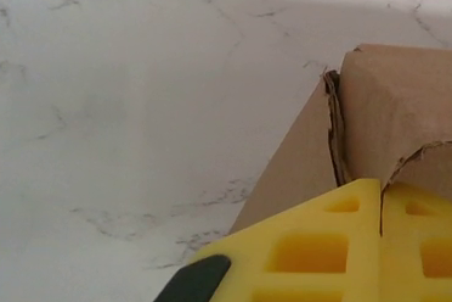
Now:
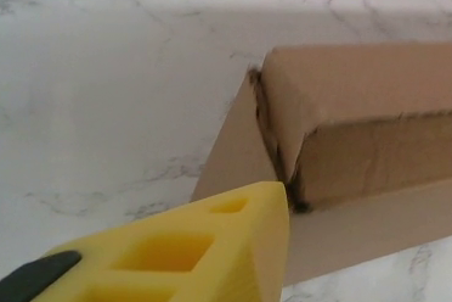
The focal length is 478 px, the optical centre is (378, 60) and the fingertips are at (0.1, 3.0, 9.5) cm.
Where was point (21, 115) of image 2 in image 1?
[76, 117]
